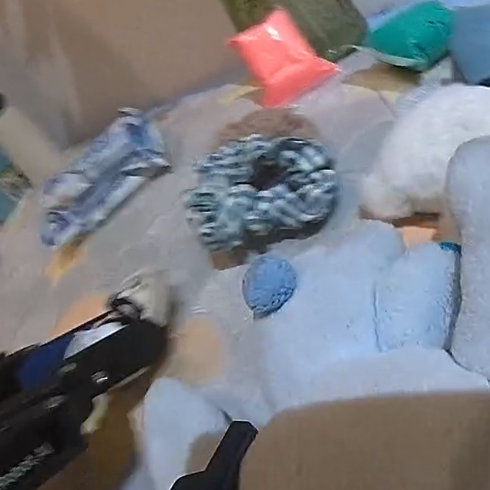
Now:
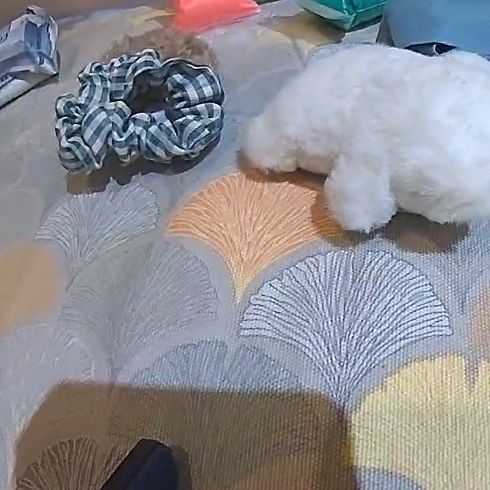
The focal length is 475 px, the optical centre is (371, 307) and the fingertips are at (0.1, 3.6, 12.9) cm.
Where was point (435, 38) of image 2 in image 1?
out of view
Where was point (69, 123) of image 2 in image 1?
[201, 211]
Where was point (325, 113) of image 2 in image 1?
[425, 161]
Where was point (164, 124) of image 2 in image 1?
[287, 196]
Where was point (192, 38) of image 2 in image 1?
[289, 114]
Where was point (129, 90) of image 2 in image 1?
[249, 173]
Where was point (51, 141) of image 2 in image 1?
[184, 227]
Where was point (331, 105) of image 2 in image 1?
[428, 153]
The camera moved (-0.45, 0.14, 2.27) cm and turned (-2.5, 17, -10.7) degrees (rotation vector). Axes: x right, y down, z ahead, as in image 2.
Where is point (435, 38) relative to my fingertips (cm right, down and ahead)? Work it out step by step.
Match in image 1: out of view, so can't triangulate
Depth: about 15.4 cm
Right of the camera: about 2.4 cm
Down from the camera: about -9.9 cm
From the fingertips = (right, down, depth) - fingertips = (2.4, -9.9, 15.4) - (0.1, 3.6, 12.9) = (2.3, -13.5, 2.5) cm
Between the fingers? no
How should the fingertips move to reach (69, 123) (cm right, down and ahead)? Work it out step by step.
Match in image 1: (201, 211)
Lens distortion: too large to triangulate
Depth: about 14.3 cm
Right of the camera: about -11.4 cm
Down from the camera: about -7.0 cm
From the fingertips = (right, down, depth) - fingertips = (-11.4, -7.0, 14.3) - (0.1, 3.6, 12.9) = (-11.5, -10.6, 1.4) cm
Between the fingers? no
